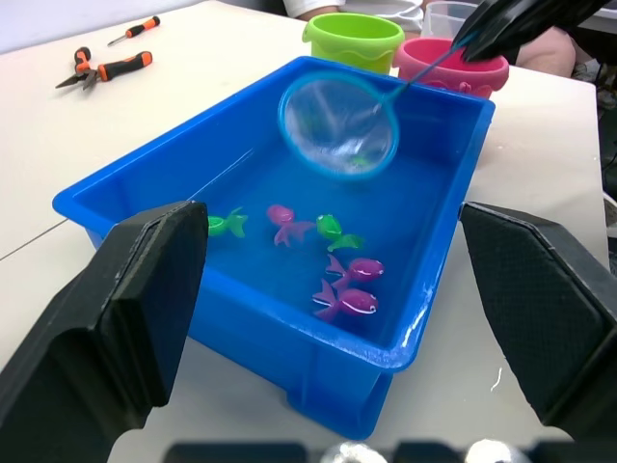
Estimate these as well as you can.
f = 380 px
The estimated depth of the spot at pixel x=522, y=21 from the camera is 24 centimeters.
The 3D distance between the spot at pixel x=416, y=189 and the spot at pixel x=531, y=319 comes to 25 centimeters.
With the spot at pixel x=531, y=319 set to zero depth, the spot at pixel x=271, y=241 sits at 19 centimeters.
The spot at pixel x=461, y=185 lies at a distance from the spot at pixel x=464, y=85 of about 14 centimeters.
